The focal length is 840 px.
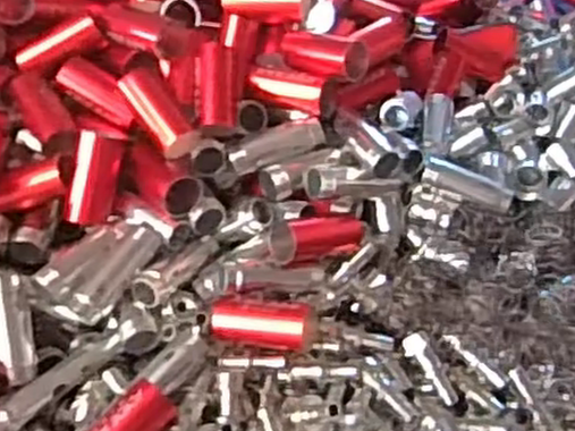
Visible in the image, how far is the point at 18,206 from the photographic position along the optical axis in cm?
60.9

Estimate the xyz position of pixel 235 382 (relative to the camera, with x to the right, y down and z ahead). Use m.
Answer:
(-0.030, 0.103, 0.534)

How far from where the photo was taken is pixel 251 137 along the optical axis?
2.034 feet

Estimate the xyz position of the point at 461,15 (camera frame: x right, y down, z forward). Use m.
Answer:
(0.175, -0.201, 0.814)

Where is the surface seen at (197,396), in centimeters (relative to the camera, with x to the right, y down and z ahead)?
(-5.2, 11.0, 53.3)

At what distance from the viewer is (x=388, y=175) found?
601mm

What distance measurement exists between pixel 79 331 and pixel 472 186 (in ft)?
0.97

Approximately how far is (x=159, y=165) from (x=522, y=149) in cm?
30.4

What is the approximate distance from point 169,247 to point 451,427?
0.732 ft

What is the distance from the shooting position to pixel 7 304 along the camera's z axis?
1.870 ft

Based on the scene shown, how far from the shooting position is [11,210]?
614 mm

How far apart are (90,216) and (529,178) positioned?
34.4 centimetres

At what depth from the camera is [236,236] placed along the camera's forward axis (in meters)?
0.62

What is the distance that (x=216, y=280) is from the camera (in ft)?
1.92

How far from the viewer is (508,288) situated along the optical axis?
0.56m

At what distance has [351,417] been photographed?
20.70 inches

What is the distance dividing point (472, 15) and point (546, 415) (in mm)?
429
